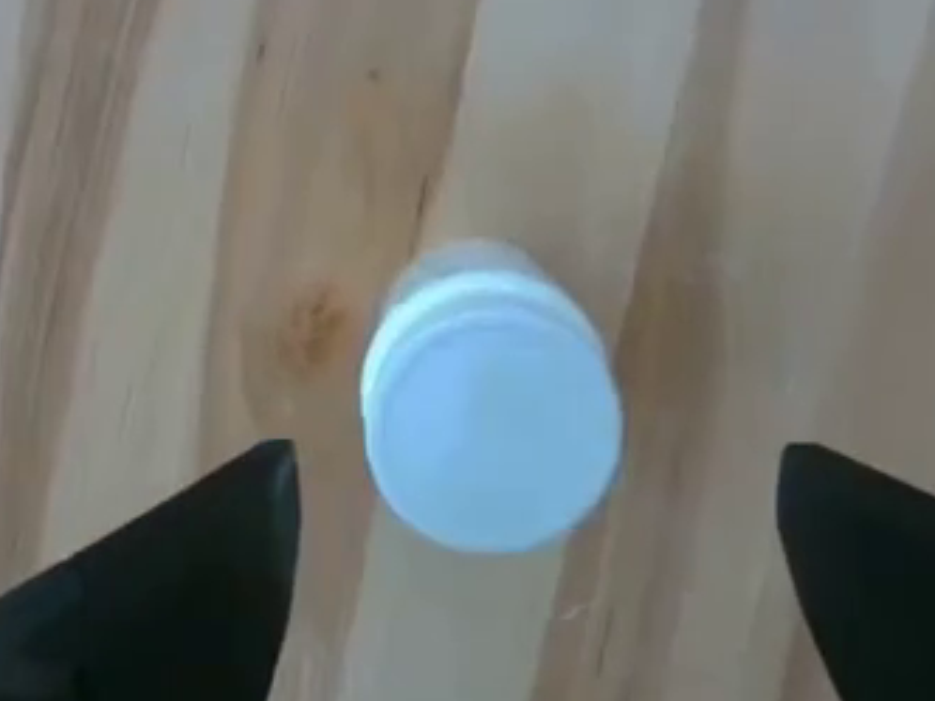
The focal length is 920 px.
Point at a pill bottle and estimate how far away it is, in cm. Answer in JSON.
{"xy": [491, 395], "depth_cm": 11.7}
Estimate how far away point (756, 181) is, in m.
0.184
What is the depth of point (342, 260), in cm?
18.2
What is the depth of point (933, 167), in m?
0.186
